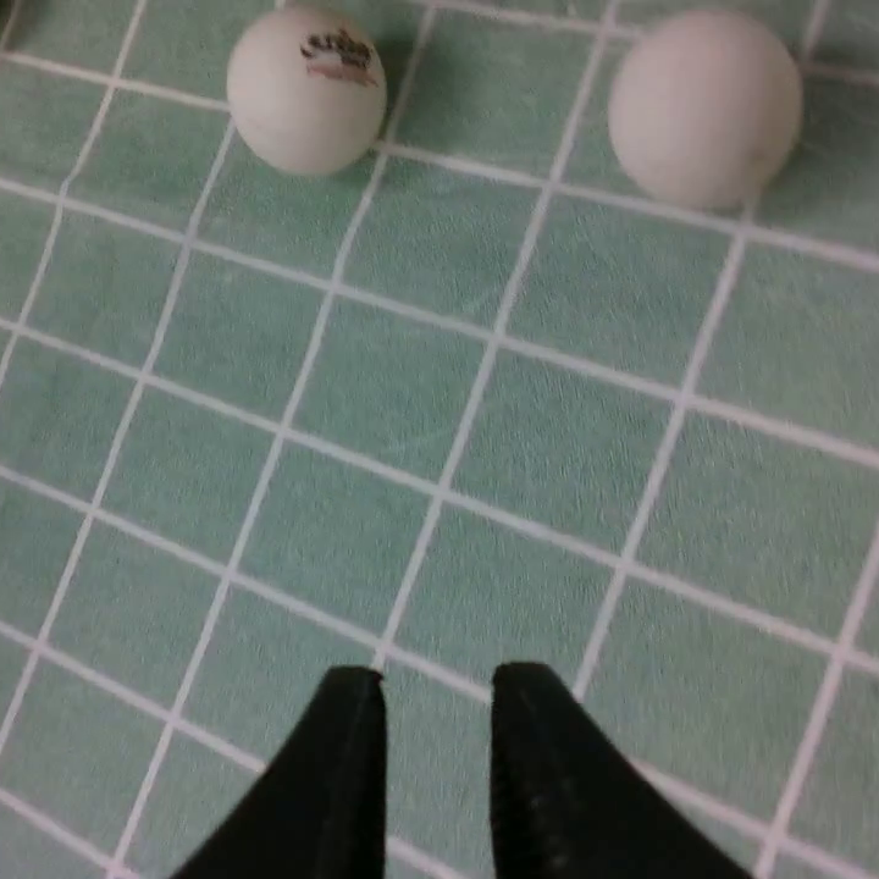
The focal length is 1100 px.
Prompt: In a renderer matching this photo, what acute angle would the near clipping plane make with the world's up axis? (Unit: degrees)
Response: 68

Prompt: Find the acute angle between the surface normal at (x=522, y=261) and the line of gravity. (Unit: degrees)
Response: 0

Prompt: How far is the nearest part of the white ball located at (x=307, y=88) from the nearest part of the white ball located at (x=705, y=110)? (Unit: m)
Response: 0.061

